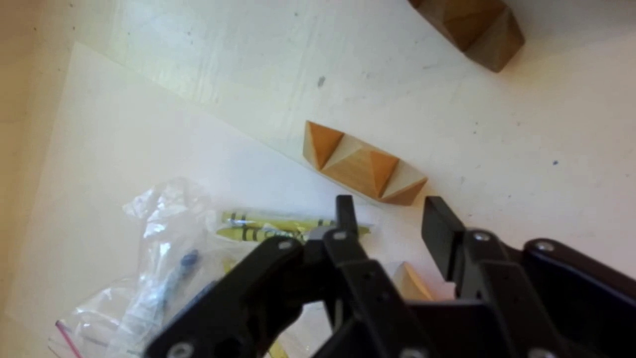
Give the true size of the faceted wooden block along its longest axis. 62 millimeters
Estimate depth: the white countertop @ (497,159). 177 millimeters
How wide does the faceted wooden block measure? 24 millimeters
